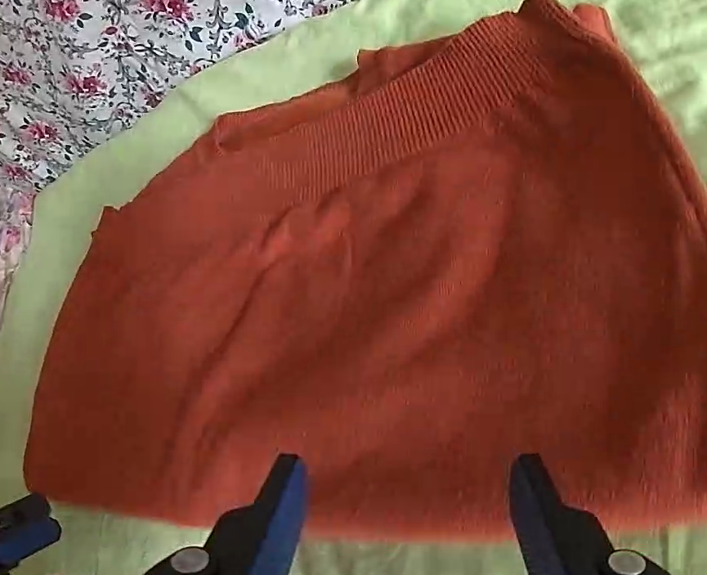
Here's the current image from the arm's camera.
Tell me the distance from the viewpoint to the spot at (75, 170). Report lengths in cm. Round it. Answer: The spot at (75, 170) sits about 60 centimetres away.
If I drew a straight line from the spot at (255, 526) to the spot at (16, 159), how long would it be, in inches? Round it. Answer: Somewhere around 29 inches.
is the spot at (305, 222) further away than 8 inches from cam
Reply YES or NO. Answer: YES
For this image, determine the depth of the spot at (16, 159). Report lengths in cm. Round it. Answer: 59 centimetres, roughly.
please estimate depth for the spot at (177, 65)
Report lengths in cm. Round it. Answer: I'd say 47 centimetres.
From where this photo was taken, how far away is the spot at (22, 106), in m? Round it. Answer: The camera is 0.51 metres from the spot at (22, 106).
